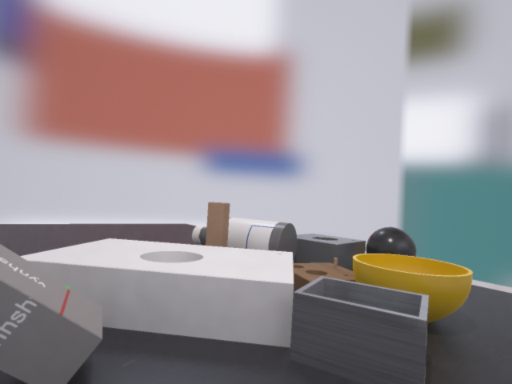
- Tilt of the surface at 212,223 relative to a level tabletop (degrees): 90
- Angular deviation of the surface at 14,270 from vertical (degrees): 53
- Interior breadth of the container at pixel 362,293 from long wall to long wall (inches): 1.8
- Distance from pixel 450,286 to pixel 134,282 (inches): 9.0
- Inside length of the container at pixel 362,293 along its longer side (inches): 2.5
